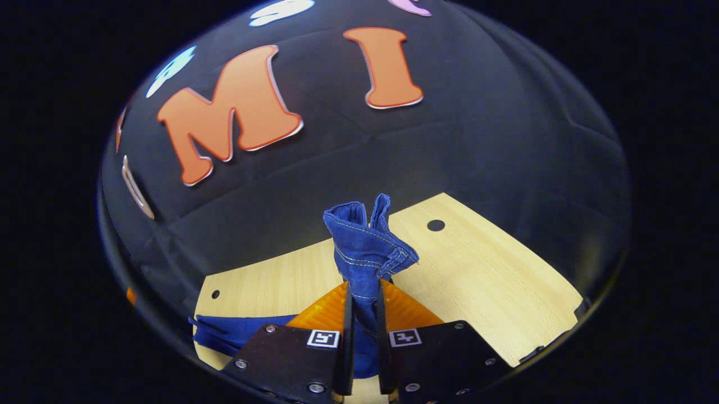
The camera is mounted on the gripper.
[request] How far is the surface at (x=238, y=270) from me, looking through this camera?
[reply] approximately 14.3 inches
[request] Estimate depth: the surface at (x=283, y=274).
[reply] approximately 12.7 inches
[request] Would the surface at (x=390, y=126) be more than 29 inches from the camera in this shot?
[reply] no
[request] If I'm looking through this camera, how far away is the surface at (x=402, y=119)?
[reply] approximately 12.9 inches
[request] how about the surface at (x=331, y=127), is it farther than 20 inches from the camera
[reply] no
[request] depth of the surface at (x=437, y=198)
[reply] approximately 16.8 inches
